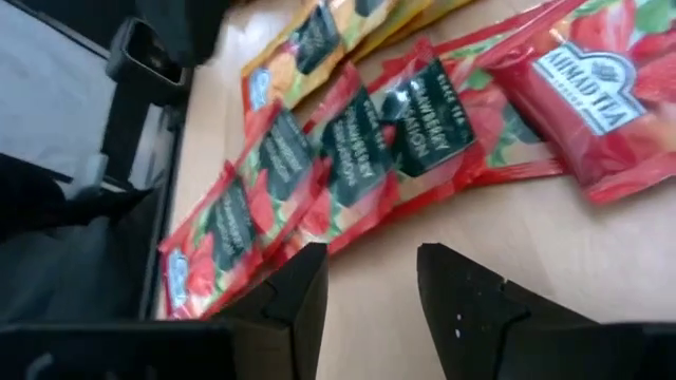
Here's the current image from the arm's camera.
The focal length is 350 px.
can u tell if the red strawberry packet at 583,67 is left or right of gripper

Right, that's it.

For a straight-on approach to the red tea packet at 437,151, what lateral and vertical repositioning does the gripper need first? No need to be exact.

The move is 23 millimetres right and 26 millimetres up.

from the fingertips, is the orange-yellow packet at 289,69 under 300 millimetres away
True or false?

true

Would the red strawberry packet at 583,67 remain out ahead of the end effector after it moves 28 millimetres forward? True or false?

false

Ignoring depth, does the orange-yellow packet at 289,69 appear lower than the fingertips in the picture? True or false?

False.

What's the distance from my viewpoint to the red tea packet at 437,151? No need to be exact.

Maybe 121 millimetres.

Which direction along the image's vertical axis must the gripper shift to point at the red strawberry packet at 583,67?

It's up.

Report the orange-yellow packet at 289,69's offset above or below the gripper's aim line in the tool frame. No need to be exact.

In the gripper's frame, the vertical correction needed to align with the orange-yellow packet at 289,69 is 52 millimetres up.

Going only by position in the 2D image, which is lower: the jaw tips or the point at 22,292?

In the 2D image, the point at 22,292 appears lower than the jaw tips.

